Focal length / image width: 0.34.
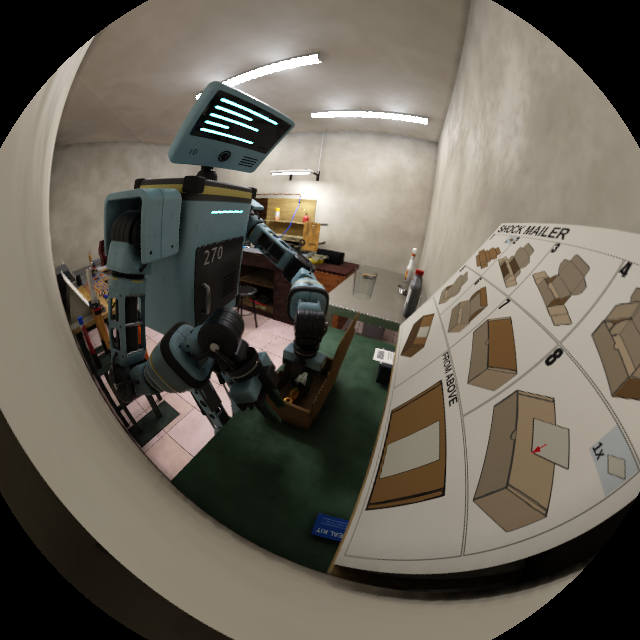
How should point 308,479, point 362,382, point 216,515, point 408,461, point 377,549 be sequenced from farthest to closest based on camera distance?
point 362,382
point 308,479
point 216,515
point 408,461
point 377,549

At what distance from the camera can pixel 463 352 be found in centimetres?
18.1

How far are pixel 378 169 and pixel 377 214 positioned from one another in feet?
1.893

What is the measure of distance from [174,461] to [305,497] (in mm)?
1147

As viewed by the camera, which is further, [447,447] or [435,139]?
[435,139]

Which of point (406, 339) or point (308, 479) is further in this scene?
point (308, 479)

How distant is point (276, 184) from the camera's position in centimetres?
263.6

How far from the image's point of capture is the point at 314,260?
2.333 meters

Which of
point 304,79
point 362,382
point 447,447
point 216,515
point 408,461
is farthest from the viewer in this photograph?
point 304,79

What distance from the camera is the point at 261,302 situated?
2944 mm

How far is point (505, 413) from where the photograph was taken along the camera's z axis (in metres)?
0.092

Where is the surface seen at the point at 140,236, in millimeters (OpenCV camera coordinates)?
(-347, -161, 301)

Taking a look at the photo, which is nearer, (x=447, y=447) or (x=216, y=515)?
(x=447, y=447)

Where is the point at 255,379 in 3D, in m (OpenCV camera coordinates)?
(-0.111, 0.103, 0.357)

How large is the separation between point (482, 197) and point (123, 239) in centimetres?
94.3

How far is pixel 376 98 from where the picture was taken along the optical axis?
1137mm

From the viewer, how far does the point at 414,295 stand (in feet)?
2.970

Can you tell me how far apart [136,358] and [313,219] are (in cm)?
270.1

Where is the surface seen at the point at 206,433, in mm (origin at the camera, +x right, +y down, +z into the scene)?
(-751, 751, 1178)

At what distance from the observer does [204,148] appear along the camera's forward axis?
1.203 ft

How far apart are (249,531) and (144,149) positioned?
399.5cm

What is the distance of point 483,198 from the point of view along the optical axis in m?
0.468

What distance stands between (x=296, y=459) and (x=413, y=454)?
0.385 m
